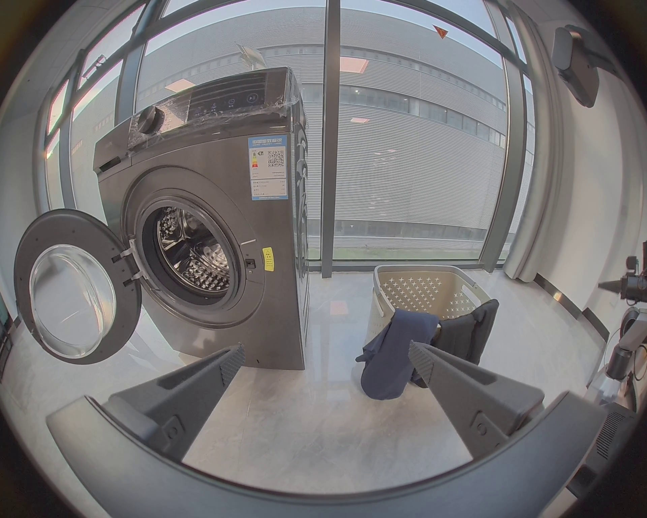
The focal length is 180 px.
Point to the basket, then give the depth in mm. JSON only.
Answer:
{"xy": [426, 290], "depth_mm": 644}

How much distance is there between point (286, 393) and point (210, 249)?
2.007 ft

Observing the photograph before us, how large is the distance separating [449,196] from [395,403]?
1315 mm

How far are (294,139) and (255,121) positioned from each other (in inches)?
2.79

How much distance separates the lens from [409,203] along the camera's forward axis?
1.096 metres

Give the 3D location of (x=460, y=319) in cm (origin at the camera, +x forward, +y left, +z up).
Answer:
(39.8, -38.6, -16.9)

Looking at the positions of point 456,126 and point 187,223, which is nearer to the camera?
point 187,223

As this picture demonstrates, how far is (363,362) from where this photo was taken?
62.2 centimetres

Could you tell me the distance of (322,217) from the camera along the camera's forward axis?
95.9 cm

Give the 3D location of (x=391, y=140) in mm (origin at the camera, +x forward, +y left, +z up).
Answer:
(904, -419, 726)

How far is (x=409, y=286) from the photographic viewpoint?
0.635 meters

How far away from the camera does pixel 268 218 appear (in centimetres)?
31.3

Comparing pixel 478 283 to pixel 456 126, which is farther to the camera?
pixel 478 283

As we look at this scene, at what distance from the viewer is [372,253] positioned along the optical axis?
1267 millimetres

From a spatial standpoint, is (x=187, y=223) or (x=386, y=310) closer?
(x=386, y=310)

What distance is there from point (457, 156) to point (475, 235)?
707mm

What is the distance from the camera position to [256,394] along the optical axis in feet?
1.615

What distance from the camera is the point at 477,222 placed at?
45.98 inches
